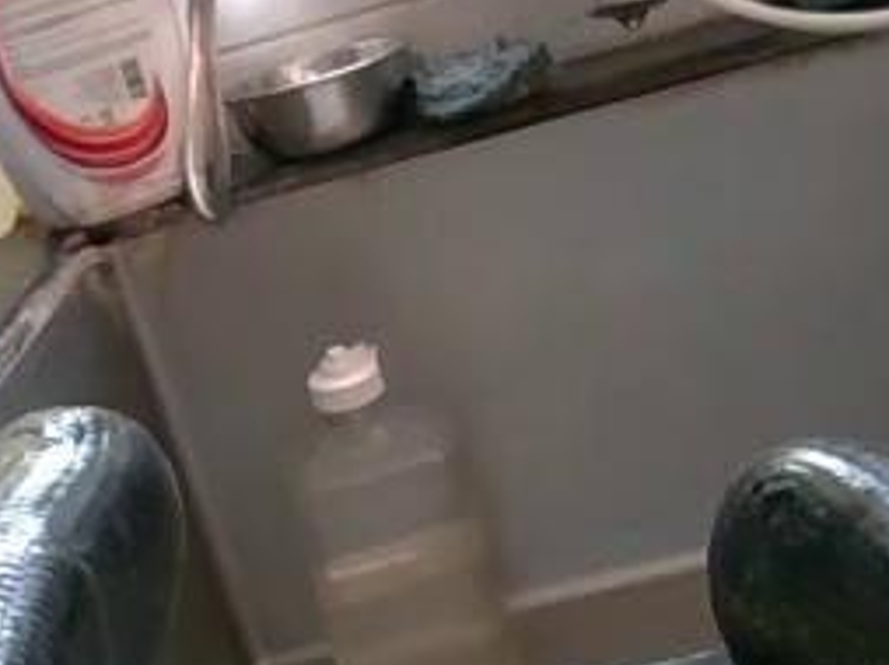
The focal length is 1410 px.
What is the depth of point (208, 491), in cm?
64.8
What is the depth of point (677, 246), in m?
0.60
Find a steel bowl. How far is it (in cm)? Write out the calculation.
Position in the image: (316, 106)
Endpoints: (244, 129), (410, 74)
Span in the image = √((410 − 244)² + (129 − 74)²) = 175 px
Actual span ≈ 7.5 cm
Distance = focal length × actual span / span in the image = 1410 × 7.5 / 175 = 60.4 cm
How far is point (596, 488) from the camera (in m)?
0.65
